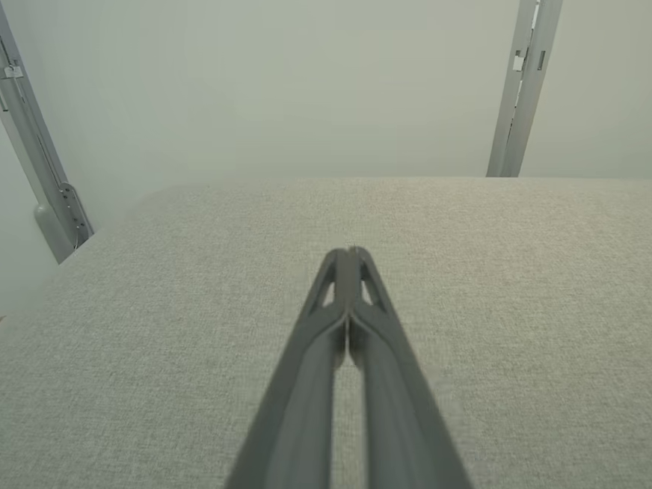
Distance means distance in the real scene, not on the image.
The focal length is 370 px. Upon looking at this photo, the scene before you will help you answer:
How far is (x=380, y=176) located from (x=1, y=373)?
0.712 m

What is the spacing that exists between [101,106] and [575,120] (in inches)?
39.05

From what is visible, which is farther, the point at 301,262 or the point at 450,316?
the point at 301,262

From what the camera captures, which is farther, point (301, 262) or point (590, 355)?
point (301, 262)

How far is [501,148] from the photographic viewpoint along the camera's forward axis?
0.770m

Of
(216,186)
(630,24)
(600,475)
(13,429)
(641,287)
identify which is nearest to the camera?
(600,475)

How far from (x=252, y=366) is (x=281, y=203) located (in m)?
0.236

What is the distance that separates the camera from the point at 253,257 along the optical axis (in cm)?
34.3

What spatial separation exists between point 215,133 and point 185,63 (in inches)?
5.70

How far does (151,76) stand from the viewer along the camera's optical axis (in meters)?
0.725

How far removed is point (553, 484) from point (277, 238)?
0.283 metres

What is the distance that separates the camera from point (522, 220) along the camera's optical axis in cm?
37.6

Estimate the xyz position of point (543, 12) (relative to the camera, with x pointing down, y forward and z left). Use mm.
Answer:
(-420, 630, -394)

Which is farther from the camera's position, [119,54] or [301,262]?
[119,54]

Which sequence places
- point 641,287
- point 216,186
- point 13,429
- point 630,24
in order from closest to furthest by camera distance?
point 13,429 < point 641,287 < point 216,186 < point 630,24

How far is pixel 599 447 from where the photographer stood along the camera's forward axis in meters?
0.193

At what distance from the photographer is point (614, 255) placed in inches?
12.55

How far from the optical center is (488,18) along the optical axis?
2.101 feet

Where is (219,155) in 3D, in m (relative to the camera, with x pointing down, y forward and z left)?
(-0.199, 0.812, 0.237)

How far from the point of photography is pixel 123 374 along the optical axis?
246mm

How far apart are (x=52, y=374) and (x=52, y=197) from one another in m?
0.730

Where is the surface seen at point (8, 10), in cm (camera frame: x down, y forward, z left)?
(-44.9, 66.4, 60.9)

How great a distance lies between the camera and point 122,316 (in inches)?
11.46
